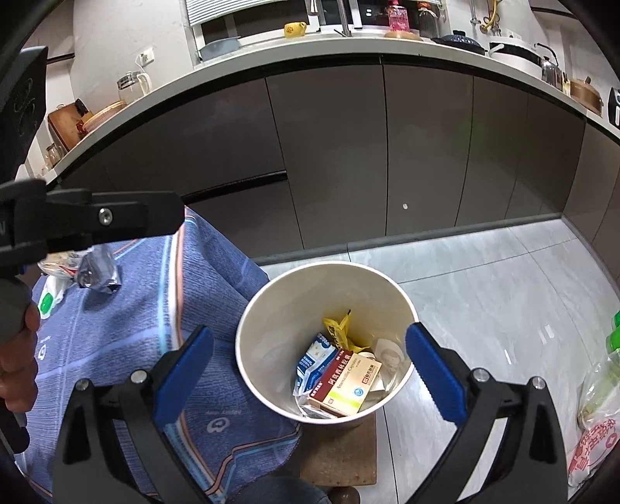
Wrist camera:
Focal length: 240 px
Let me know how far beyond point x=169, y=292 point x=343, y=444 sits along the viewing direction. Looks like 15.3 centimetres.
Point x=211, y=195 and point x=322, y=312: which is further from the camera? Point x=211, y=195 is the farther one.
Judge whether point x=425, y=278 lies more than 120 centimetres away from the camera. no
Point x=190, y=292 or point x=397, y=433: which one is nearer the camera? That's point x=190, y=292.
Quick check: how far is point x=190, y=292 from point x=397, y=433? Around 59.9 centimetres.
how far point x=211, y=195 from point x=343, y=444 About 80.2 centimetres.
